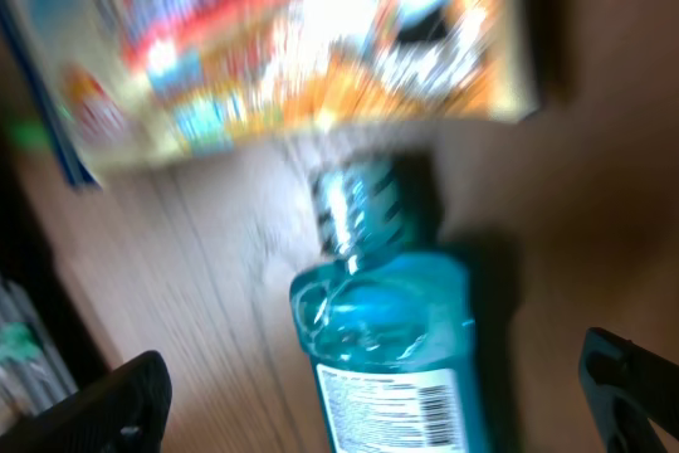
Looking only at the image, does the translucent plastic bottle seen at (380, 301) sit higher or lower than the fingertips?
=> The translucent plastic bottle seen at (380, 301) is higher in the image.
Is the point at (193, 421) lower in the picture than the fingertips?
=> Yes.
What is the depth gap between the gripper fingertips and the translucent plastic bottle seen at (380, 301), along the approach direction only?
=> That'd be 5.0 cm.
